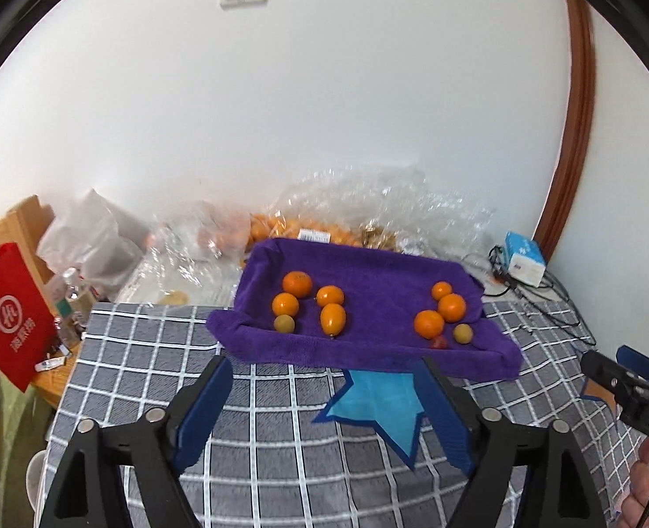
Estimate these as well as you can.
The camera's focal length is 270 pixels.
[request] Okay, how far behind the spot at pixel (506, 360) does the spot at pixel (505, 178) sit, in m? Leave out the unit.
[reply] 0.254
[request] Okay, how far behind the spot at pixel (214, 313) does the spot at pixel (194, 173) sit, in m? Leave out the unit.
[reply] 0.222
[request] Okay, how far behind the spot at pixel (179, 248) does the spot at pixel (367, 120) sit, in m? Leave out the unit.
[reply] 0.089
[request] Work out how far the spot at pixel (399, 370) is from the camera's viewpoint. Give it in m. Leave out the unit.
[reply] 0.283
